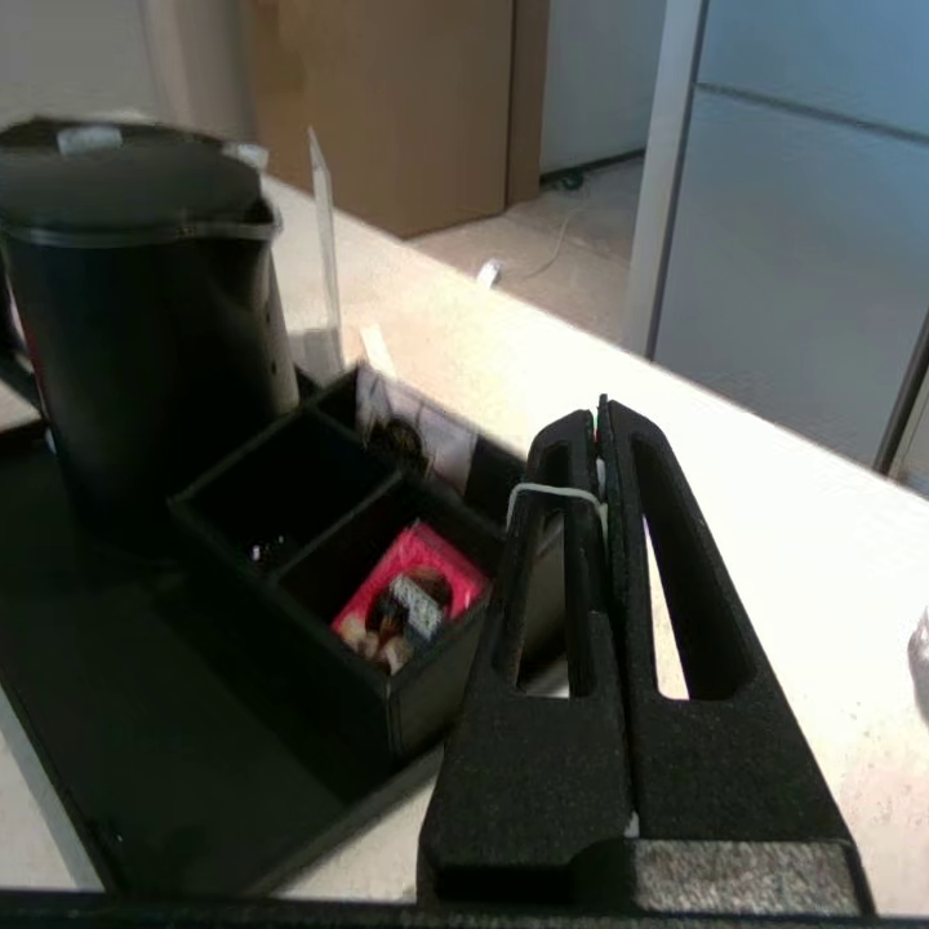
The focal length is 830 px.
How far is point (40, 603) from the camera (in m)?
0.425
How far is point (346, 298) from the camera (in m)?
0.715
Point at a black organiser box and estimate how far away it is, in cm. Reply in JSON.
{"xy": [294, 514], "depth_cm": 45.1}
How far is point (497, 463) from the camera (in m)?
0.391
